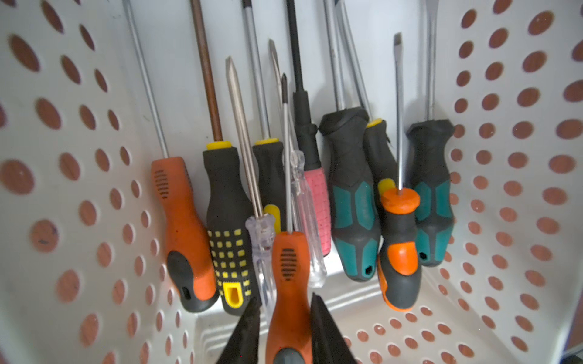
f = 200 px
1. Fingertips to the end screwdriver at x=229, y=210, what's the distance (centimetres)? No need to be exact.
5cm
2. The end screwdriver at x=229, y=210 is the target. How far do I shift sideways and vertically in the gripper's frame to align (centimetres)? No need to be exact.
left 3cm / up 3cm
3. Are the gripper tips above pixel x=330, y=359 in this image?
yes
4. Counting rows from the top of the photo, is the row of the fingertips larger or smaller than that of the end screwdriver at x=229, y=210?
larger
